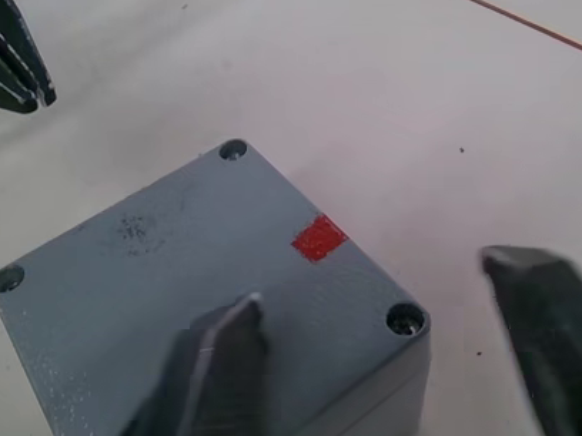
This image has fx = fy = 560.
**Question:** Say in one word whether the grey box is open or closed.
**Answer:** Closed

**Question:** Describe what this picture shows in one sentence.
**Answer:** A grey box with a small red mark near one edge of its top sits on a pale surface, with dark, blurry gripper fingers in the foreground.

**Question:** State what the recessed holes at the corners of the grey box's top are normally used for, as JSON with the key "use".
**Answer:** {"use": "holding screws that fasten the lid"}

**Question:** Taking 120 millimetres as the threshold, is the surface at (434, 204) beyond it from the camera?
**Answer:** yes

